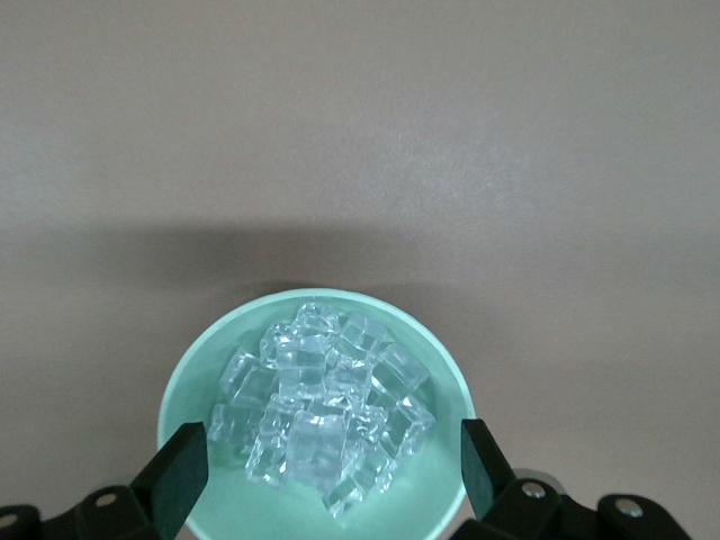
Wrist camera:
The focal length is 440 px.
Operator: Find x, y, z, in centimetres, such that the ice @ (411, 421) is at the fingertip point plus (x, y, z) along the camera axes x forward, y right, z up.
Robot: 3.9, 3.3, -1.0
